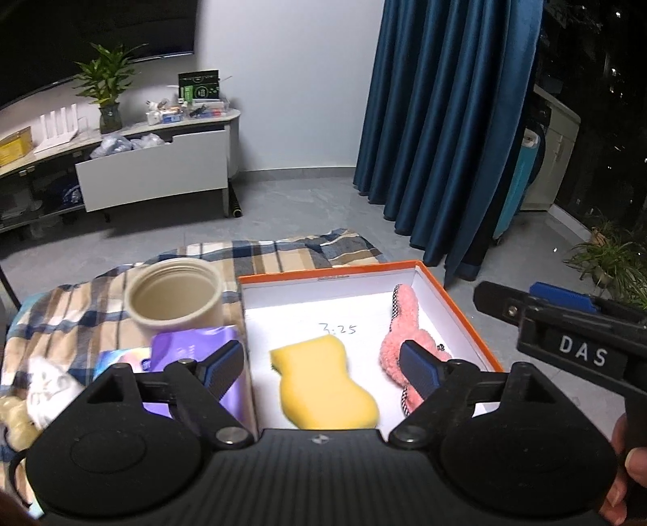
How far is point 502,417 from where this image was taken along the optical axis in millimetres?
57

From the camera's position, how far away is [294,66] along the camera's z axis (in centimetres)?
125.3

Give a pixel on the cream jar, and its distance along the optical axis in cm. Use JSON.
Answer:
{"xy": [174, 295], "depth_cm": 26.1}

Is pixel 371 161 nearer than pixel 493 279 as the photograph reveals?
No

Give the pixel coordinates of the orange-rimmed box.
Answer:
(464,311)

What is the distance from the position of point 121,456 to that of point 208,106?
1347 mm

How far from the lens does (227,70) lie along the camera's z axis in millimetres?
1156

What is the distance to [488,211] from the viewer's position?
0.895 m

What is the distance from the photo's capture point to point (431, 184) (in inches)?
41.68

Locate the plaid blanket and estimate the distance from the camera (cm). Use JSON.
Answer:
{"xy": [81, 316], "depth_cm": 30.2}

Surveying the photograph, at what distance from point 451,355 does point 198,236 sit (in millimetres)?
1099

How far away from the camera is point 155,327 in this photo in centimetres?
19.2

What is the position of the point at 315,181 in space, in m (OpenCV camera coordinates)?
(-0.036, -0.554, 1.702)

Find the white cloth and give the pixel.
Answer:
(48, 388)

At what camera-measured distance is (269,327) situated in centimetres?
33.5

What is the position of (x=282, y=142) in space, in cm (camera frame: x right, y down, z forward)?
(-21.3, -73.4, 153.2)

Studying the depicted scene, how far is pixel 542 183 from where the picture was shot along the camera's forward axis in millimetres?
1721

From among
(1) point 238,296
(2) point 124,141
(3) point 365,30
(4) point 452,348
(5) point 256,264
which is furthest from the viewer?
(3) point 365,30

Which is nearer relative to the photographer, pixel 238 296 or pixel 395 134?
pixel 238 296

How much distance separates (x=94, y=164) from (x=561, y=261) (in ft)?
7.715

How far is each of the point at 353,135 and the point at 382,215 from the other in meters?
0.566
